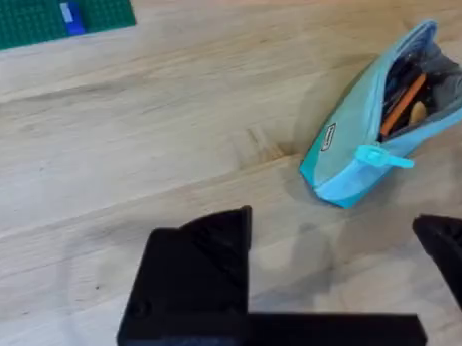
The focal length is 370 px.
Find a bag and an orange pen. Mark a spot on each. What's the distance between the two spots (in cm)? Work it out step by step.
Bag: at (348, 161), depth ≈ 36.2 cm
Orange pen: at (391, 120), depth ≈ 42.3 cm
Offset across the image ≈ 8.3 cm
Depth offset = 42.3 − 36.2 = 6.1 cm
Total distance = √(offset across the image² + depth offset²) = √(8.3² + 6.1²) = 10.3 cm
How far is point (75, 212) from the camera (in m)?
0.38
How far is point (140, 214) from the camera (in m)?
0.39
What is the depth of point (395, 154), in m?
0.36
